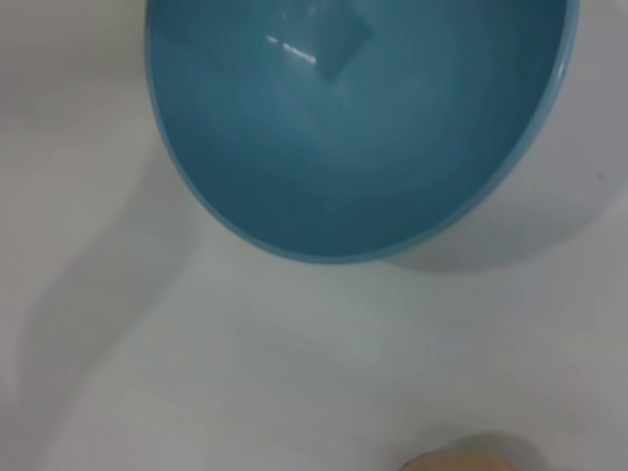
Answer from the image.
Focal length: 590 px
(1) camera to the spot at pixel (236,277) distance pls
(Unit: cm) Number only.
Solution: 28.8
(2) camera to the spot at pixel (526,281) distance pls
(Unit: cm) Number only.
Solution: 24.3
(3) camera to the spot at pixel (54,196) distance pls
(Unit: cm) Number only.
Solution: 34.2
